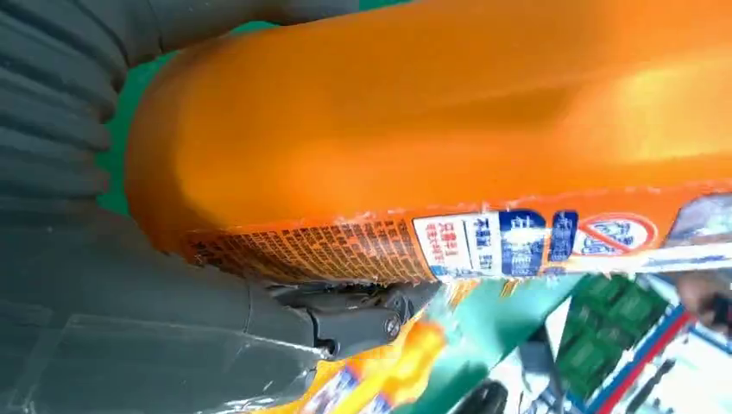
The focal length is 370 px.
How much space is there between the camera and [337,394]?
0.320m

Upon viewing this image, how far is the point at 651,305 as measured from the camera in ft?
8.491

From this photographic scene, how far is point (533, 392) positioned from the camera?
102.9 centimetres

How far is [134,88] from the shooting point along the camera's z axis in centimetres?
18.0

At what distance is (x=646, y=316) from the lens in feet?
8.416

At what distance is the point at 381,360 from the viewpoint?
33.7cm

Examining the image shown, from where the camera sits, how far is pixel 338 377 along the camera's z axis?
0.316m
